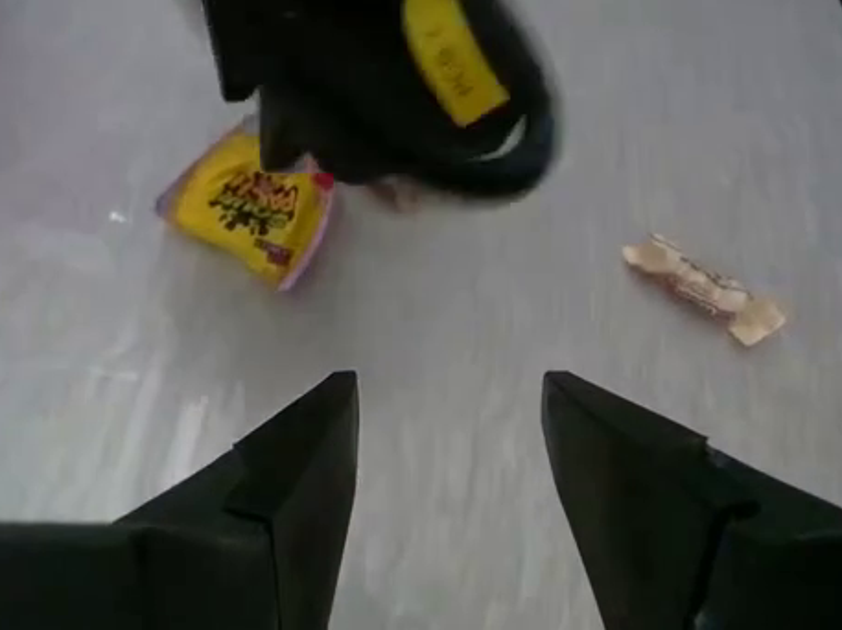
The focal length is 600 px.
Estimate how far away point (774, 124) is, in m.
0.388
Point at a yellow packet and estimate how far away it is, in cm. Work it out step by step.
Position in the image: (251, 209)
Edges: (193, 165), (319, 241)
Size in pixels = √((319 − 193)² + (241 − 165)²) = 147 px
Physical size ≈ 6.9 cm
Depth = focal length × physical size / size in pixels = 600 × 6.9 / 147 = 28.2 cm
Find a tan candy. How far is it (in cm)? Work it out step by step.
Position in the image: (713, 291)
Edges: (643, 243), (772, 332)
Size in pixels = √((772 − 643)² + (332 − 243)²) = 157 px
Physical size ≈ 7.6 cm
Depth = focal length × physical size / size in pixels = 600 × 7.6 / 157 = 29.0 cm
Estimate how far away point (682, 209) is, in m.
0.339
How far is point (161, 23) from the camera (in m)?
0.333
